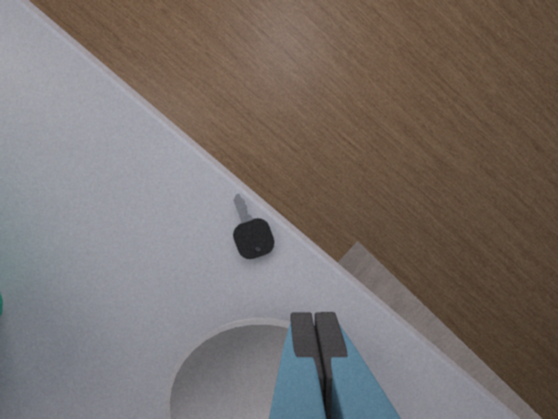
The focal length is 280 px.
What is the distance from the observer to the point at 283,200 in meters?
0.841

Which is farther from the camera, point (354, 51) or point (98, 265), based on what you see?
point (354, 51)

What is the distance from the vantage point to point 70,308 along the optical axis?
196mm

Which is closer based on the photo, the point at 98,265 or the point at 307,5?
the point at 98,265

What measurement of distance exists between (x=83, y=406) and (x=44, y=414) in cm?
3.2

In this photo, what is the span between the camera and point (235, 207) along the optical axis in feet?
0.602

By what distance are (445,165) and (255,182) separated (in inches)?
22.45

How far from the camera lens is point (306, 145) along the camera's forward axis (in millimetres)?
817

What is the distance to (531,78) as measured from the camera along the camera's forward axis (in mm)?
780

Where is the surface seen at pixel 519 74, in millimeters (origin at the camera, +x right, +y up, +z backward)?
(679, 381, -779)

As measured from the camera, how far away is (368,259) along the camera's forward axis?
71.3cm

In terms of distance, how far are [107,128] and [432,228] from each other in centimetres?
89.3

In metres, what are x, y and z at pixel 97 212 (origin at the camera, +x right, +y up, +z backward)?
(-0.122, -0.002, -0.185)

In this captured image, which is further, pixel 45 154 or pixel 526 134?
pixel 526 134

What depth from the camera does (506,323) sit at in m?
0.885

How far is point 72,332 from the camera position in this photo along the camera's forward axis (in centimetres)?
19.8

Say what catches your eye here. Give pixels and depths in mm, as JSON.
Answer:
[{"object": "key", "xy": [251, 233], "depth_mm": 182}]

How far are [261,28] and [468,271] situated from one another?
3.133 ft
